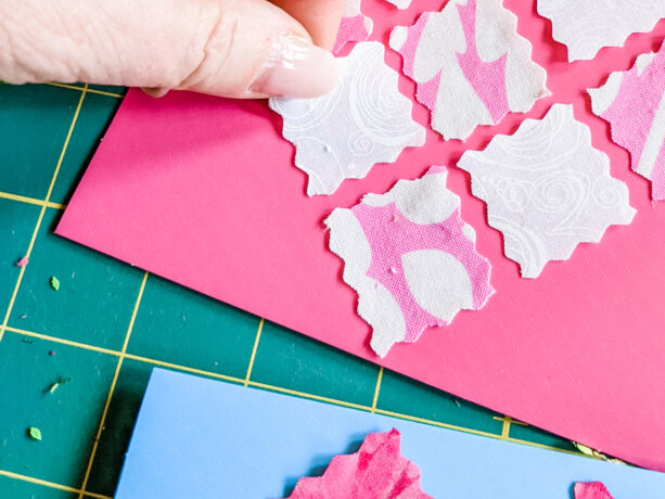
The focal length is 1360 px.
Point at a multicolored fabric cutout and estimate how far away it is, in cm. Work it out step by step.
Location: (409, 259)
Opposite edges: (395, 186), (418, 338)
Apparent span = sqrt((418 - 395)^2 + (338 - 186)^2) = 154 px
True span ≈ 3.1 cm
Distance from the camera = focal length * true span / apparent span = 1360 * 3.1 / 154 = 27.4 cm
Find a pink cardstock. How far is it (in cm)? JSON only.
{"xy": [591, 309], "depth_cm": 26.9}
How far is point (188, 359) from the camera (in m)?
0.274
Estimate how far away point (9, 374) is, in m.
0.276
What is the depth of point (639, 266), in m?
0.271
